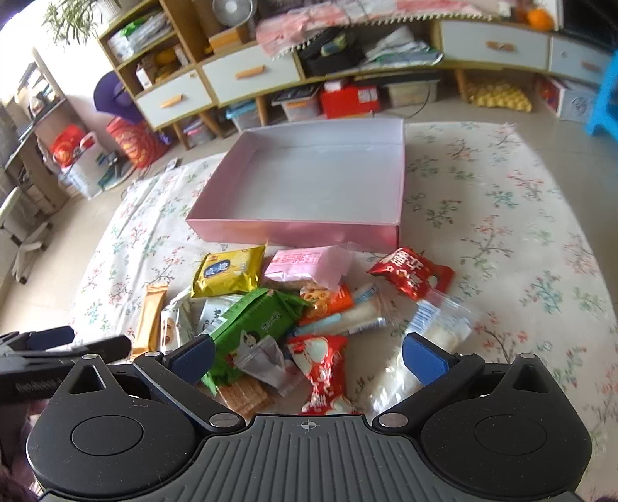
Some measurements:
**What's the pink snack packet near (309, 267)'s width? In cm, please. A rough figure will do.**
About 4cm.

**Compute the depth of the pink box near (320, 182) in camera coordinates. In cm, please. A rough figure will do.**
About 37cm.

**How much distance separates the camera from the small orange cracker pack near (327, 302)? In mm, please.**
About 246mm.

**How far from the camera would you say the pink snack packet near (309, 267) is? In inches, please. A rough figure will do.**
About 9in.

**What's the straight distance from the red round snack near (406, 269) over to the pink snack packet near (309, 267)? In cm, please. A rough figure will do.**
About 8cm.

